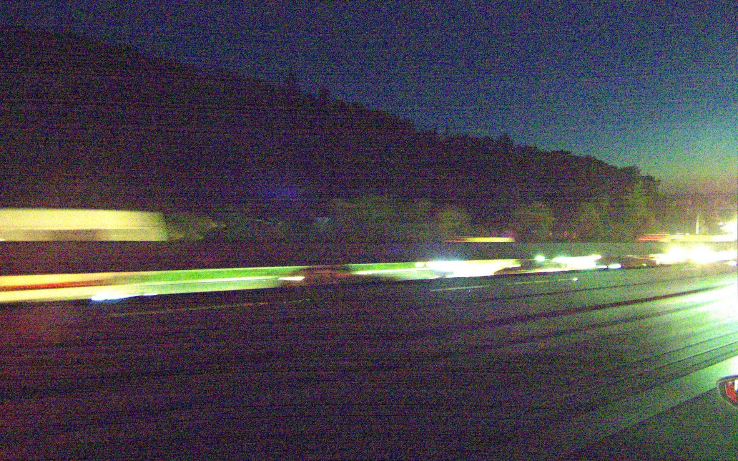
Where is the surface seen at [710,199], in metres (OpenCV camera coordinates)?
(61.67, -5.96, 68.97)

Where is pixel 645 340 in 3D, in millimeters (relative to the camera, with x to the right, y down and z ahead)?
(3850, 1450, 5328)

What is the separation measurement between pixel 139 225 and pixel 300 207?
194ft

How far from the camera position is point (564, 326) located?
4018 millimetres

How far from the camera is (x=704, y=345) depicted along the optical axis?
538 cm

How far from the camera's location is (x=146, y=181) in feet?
232

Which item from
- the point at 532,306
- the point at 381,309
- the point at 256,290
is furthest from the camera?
the point at 532,306

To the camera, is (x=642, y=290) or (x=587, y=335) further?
(x=642, y=290)

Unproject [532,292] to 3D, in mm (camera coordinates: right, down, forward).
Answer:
(1538, 544, 3614)

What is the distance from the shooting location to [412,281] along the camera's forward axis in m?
3.00

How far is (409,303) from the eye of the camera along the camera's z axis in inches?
113

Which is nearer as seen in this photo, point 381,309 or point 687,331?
point 381,309

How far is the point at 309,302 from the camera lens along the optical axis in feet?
8.22

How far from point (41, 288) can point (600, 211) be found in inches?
2352

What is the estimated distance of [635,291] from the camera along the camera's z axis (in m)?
4.60

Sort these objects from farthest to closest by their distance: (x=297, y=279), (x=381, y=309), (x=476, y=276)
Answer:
(x=476, y=276)
(x=381, y=309)
(x=297, y=279)

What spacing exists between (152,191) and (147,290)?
261ft

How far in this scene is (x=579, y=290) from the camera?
400cm

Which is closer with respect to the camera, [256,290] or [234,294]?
[234,294]

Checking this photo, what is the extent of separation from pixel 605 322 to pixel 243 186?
80092 millimetres

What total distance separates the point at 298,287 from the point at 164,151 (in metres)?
86.9

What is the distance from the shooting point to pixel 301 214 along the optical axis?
69.5m

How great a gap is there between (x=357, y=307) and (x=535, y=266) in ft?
7.48
